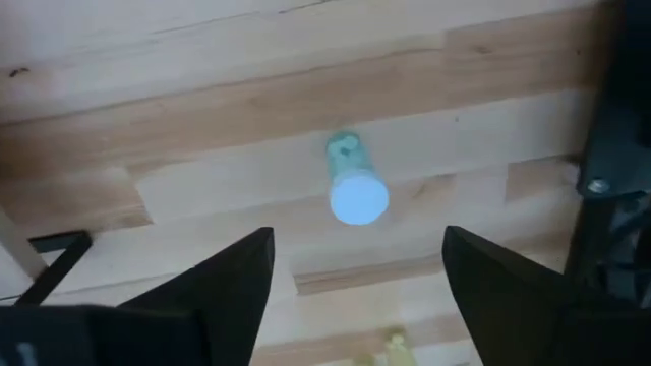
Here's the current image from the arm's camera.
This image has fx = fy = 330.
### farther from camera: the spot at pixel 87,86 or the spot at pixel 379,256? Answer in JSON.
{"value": "spot at pixel 379,256"}

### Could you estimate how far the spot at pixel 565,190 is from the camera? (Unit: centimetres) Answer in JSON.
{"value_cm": 24.2}

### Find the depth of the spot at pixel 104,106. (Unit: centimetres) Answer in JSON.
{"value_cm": 17.9}

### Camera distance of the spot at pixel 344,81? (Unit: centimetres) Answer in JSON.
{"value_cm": 18.6}

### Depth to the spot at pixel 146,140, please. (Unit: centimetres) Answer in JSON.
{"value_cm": 19.0}

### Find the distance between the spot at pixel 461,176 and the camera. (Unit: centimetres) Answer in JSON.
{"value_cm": 22.7}

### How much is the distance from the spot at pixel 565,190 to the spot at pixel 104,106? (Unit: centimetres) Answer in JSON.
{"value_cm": 30.7}

